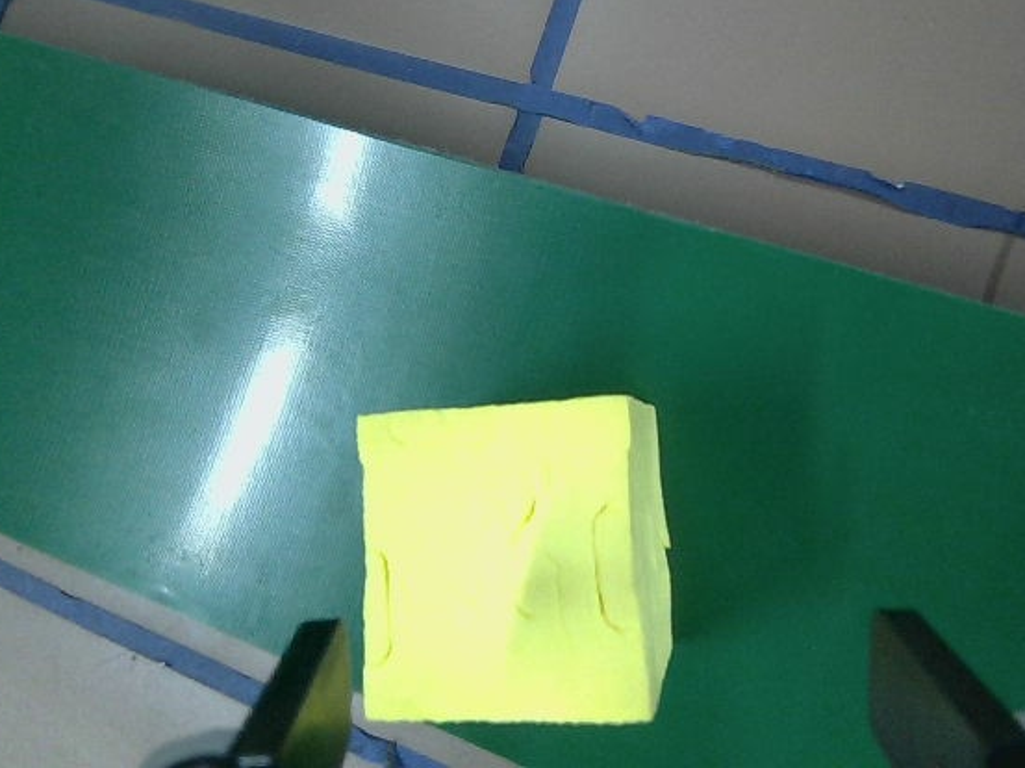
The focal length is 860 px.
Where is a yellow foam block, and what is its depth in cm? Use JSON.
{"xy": [518, 605], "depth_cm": 16.0}
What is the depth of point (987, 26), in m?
0.283
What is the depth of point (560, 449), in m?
0.163
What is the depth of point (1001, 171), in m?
0.278
